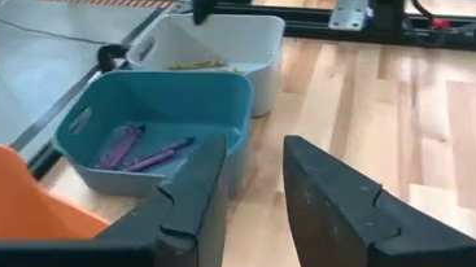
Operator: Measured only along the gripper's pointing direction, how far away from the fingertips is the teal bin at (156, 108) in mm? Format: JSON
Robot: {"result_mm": 400}
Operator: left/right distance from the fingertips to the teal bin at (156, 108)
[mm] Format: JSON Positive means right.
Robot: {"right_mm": -91}
